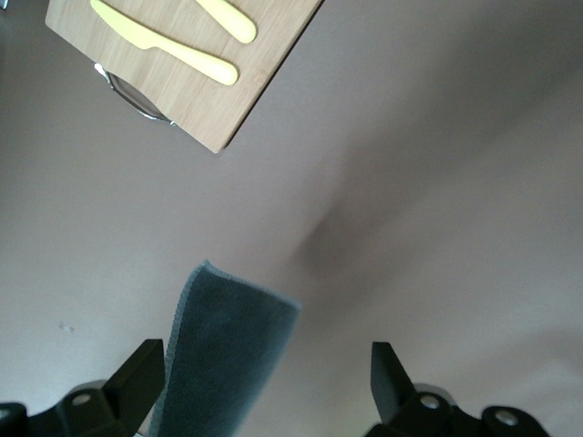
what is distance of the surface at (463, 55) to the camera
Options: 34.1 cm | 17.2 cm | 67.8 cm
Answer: 34.1 cm
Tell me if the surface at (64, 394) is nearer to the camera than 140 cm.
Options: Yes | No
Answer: Yes
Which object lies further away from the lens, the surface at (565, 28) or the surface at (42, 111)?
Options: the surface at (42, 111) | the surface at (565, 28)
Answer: the surface at (42, 111)
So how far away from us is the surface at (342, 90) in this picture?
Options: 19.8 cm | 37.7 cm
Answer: 37.7 cm
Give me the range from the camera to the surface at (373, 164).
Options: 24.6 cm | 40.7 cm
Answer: 40.7 cm
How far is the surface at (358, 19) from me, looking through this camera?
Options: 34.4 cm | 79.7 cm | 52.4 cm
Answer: 34.4 cm
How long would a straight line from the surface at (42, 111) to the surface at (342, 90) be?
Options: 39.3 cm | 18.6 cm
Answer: 39.3 cm
